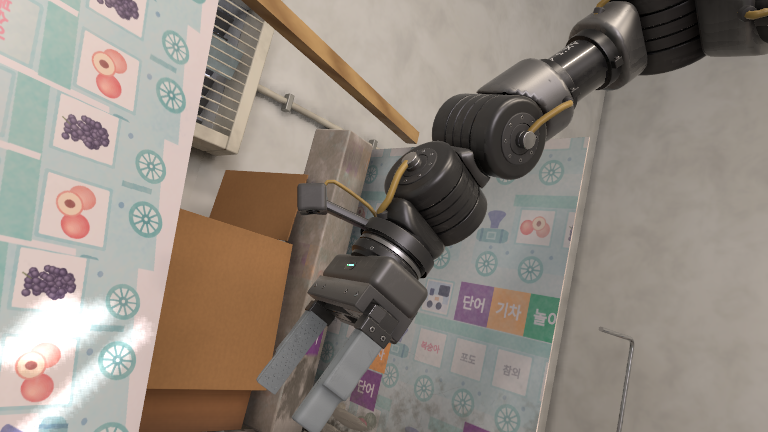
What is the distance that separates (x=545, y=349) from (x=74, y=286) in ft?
1.811

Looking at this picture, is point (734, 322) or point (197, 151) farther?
point (734, 322)

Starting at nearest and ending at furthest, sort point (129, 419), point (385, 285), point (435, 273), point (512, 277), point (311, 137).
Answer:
point (385, 285) < point (129, 419) < point (512, 277) < point (435, 273) < point (311, 137)

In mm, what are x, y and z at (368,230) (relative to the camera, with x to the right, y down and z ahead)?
(-13, 12, 440)

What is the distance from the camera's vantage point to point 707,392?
1945 millimetres

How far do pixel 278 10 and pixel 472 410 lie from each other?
23.13 inches

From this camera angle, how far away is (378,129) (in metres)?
1.532

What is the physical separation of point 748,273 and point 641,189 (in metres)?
0.540

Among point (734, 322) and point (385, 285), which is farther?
point (734, 322)

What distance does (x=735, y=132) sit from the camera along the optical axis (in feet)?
6.979

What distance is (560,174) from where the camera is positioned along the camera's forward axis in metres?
0.750

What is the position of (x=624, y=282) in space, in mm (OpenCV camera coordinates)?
(1039, 287, 2261)

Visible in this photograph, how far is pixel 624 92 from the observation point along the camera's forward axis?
250.9 centimetres

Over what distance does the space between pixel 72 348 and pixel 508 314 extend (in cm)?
54.3

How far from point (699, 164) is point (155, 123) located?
2304 millimetres

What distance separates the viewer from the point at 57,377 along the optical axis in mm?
377

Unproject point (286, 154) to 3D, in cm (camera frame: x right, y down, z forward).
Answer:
(-24.5, -15.5, 131.7)

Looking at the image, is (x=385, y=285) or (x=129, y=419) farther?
(x=129, y=419)

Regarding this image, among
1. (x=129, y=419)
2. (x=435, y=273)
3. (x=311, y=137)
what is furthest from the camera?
(x=311, y=137)

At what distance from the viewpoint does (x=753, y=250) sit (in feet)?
6.466

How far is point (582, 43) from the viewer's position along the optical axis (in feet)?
1.644

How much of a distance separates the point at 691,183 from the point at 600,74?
2.004 m

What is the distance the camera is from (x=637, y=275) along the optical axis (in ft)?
7.323
